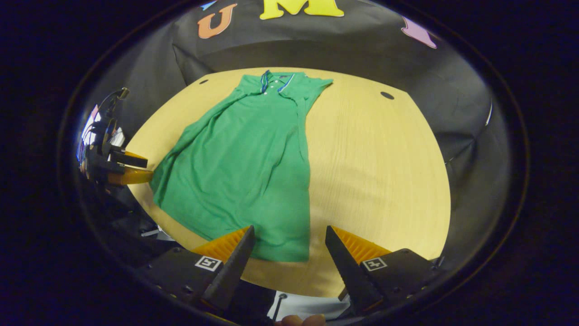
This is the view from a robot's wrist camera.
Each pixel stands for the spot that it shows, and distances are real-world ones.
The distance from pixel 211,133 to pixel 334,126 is 26.5 centimetres.
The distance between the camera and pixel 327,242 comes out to 13.0 centimetres.
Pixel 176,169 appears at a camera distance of 23.0 centimetres.
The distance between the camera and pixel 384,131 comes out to 26.4 centimetres.
